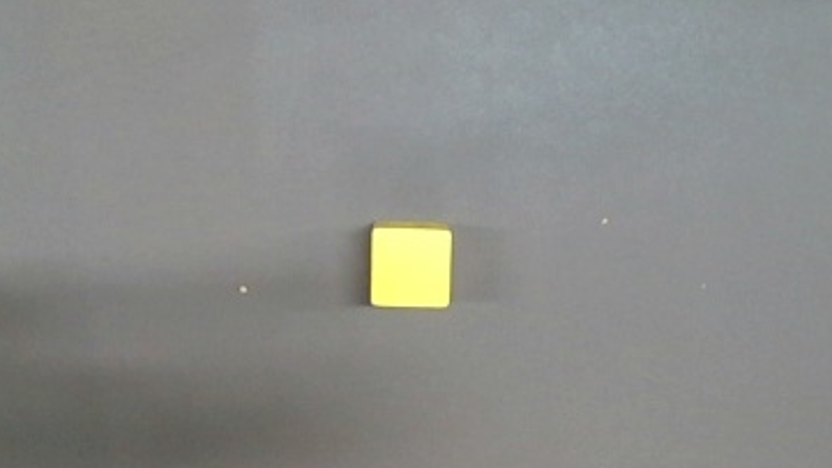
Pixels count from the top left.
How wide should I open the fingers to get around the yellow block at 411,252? Approx. 1.9 inches.
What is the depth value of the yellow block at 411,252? Approx. 22.0 inches.
